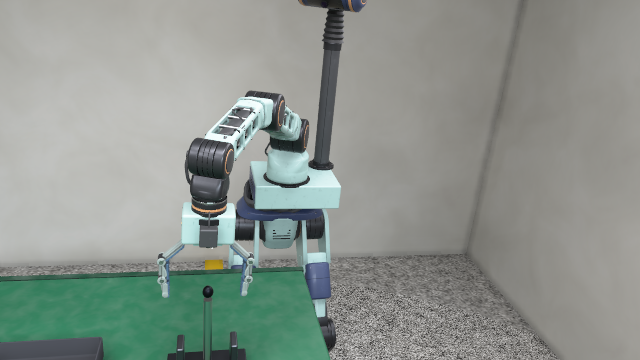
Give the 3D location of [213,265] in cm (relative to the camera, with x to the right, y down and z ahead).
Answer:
(-60.4, 48.5, 290.1)

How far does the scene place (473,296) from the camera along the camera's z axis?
2867mm

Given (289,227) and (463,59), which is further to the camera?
(463,59)

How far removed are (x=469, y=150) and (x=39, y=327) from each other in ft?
8.036

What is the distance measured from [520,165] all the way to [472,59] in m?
0.633

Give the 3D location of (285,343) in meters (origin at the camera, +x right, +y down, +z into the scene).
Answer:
(-0.082, 0.387, 1.211)

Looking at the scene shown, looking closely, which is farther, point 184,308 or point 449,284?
point 449,284

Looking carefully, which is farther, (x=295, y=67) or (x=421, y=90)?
(x=421, y=90)

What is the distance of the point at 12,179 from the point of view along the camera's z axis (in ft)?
8.378

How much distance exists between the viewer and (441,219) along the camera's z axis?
3174 millimetres

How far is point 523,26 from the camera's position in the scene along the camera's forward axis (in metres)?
2.730

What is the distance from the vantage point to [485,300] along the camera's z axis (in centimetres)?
284.1

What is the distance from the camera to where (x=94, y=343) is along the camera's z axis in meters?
1.104

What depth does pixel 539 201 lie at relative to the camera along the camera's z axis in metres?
2.592

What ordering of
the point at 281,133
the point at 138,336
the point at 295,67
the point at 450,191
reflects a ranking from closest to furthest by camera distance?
the point at 138,336
the point at 281,133
the point at 295,67
the point at 450,191

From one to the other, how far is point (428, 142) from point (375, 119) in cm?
36.1

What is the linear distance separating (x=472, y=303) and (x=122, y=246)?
1.946 metres

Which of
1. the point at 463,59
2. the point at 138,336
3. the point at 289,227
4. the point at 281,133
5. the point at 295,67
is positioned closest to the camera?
the point at 138,336

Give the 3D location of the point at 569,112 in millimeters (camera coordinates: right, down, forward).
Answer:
(1162, -314, 2383)

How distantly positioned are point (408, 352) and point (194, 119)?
1553mm

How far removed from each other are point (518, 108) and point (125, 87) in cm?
204.2

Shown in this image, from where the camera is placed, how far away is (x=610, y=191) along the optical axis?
2.140 metres

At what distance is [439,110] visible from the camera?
9.462ft
